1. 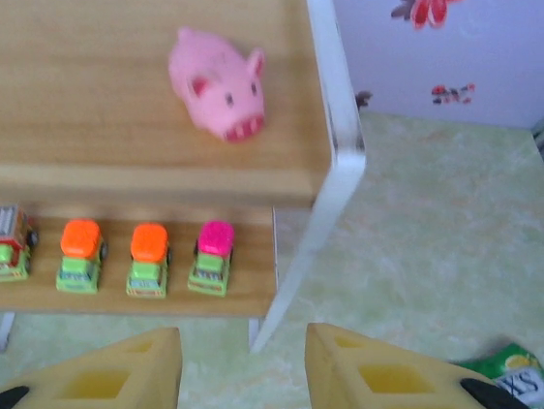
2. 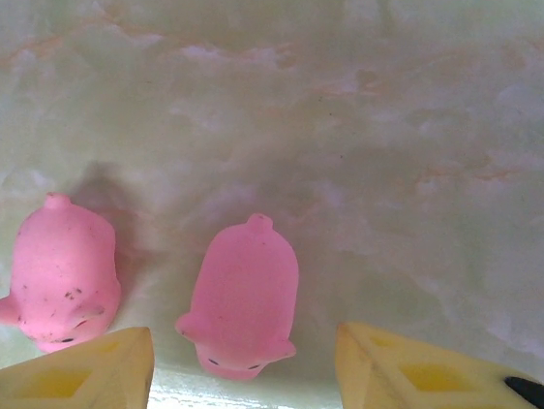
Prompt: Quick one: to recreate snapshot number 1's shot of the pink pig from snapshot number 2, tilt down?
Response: yes

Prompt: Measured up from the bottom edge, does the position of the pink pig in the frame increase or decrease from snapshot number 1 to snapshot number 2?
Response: decrease

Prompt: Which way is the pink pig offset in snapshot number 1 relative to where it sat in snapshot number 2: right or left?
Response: right

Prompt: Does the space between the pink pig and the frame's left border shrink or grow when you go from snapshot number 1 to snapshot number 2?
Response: shrink

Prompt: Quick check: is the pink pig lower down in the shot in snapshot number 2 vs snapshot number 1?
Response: yes

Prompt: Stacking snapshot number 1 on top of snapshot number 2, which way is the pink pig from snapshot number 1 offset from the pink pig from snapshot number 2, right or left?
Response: right

